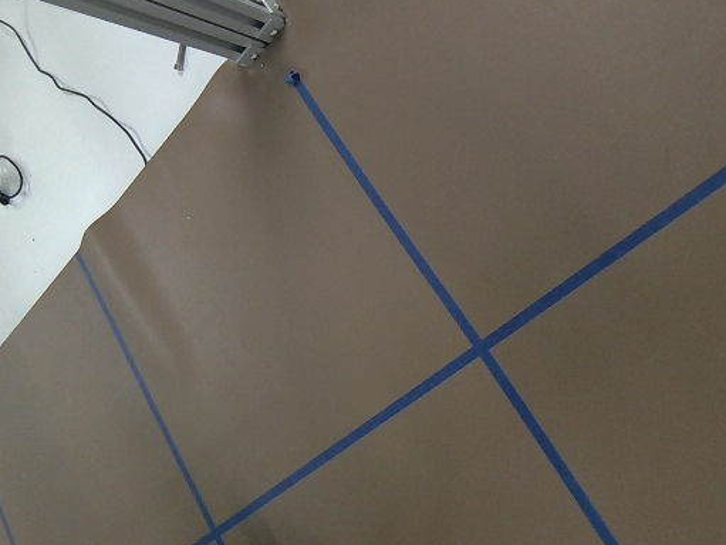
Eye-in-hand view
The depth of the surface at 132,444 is 0.827 metres.
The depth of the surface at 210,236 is 0.734 metres.
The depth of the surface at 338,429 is 0.659 metres.
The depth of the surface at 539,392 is 0.549 metres.
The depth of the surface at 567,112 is 0.522 metres.
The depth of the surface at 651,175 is 0.493 metres.
